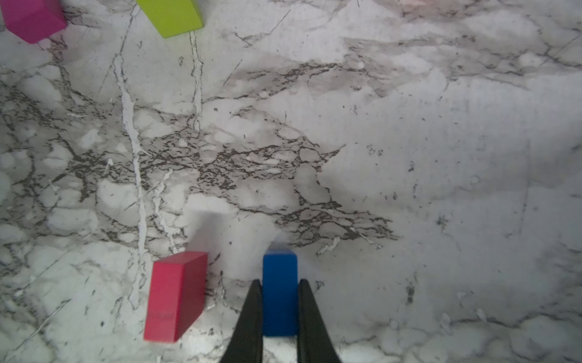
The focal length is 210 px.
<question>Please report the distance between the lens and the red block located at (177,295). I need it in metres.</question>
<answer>~0.090 metres</answer>
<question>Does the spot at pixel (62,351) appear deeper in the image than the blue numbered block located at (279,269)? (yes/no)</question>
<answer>yes</answer>
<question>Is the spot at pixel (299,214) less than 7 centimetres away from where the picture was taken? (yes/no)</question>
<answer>no</answer>
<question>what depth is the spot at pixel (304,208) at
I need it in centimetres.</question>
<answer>~12.4 centimetres</answer>
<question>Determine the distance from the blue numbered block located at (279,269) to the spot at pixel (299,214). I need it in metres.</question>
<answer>~0.039 metres</answer>
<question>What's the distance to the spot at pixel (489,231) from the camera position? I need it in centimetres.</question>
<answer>~12.1 centimetres</answer>
